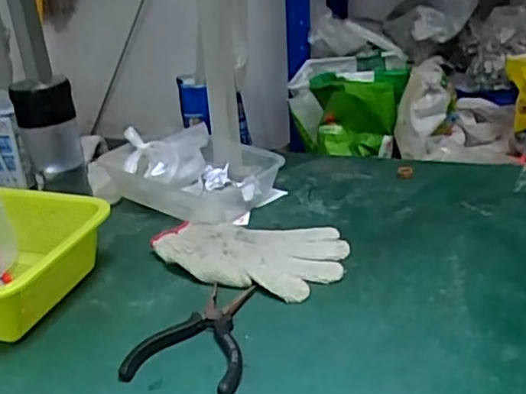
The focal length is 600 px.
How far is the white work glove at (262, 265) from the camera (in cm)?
64.5
